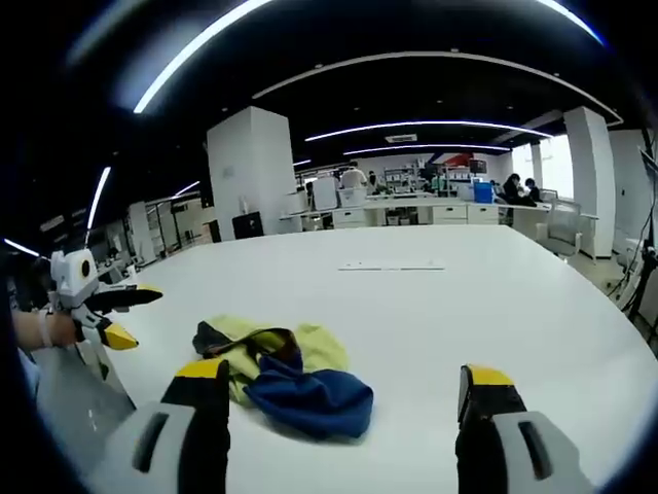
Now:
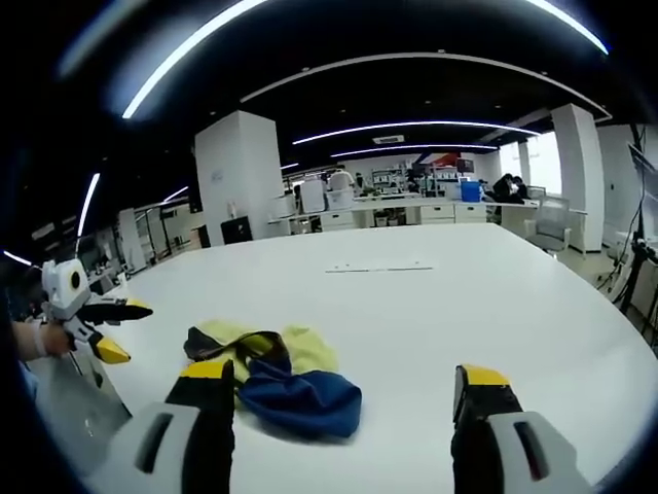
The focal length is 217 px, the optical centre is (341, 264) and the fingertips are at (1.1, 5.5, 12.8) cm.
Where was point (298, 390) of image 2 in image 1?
[309, 389]
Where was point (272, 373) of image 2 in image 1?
[283, 370]
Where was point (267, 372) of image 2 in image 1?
[278, 369]
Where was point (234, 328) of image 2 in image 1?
[245, 324]
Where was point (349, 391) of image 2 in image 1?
[360, 391]
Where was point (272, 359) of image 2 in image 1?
[284, 356]
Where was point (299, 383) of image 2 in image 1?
[310, 381]
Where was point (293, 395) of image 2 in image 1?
[304, 394]
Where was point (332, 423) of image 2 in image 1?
[343, 422]
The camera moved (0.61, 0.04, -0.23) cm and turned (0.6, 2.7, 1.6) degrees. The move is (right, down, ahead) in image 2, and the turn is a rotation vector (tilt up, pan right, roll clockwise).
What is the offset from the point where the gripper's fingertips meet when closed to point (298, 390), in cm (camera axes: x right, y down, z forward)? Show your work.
In image 1: (309, 389)
Lens distortion: too large to triangulate
Estimated depth ≈ 18.8 cm
Right of the camera ≈ -4.3 cm
Down from the camera ≈ 12.6 cm
From the fingertips = (right, down, depth) - fingertips = (-4.3, 12.6, 18.8) - (1.1, 5.5, 12.8) = (-5.4, 7.1, 6.0) cm
Would the fingertips close on that exact spot? no
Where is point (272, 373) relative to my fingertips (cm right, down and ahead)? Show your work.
In image 1: (283, 370)
Lens distortion: too large to triangulate
Estimated depth ≈ 21.1 cm
Right of the camera ≈ -7.6 cm
Down from the camera ≈ 12.1 cm
From the fingertips = (right, down, depth) - fingertips = (-7.6, 12.1, 21.1) - (1.1, 5.5, 12.8) = (-8.7, 6.6, 8.3) cm
Would the fingertips close on that exact spot? no
